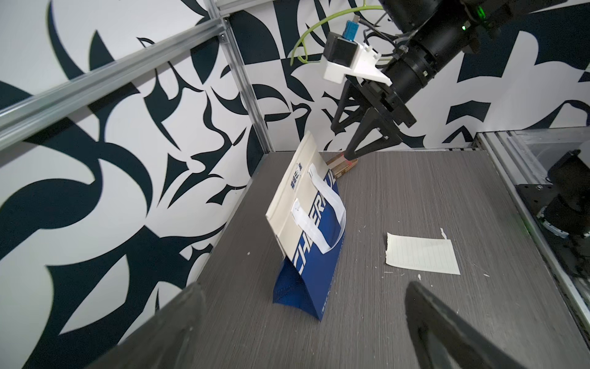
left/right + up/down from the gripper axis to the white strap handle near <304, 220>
You'd move 0.6 cm to the right and 11.1 cm down.
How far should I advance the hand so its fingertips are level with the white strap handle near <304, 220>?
That'd be 19.2 cm.
